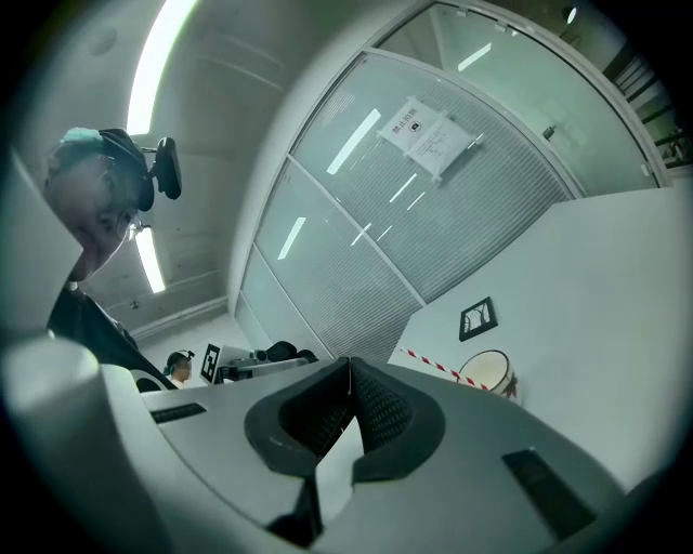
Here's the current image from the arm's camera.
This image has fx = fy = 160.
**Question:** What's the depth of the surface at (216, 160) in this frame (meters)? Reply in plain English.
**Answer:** The estimated depth of the surface at (216, 160) from the camera is 1.482 m.

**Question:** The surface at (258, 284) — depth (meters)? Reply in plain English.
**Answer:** The distance between the lens and the surface at (258, 284) is 2.020 m.

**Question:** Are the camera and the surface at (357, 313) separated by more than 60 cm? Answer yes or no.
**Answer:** yes

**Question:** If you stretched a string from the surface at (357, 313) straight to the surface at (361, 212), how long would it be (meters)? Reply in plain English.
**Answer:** The segment joining the surface at (357, 313) and the surface at (361, 212) has a length of 0.747 m.

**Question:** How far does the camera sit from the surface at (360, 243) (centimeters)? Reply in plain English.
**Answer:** The surface at (360, 243) is at a depth of 110.4 cm.

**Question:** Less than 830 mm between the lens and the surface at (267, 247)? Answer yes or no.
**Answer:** no

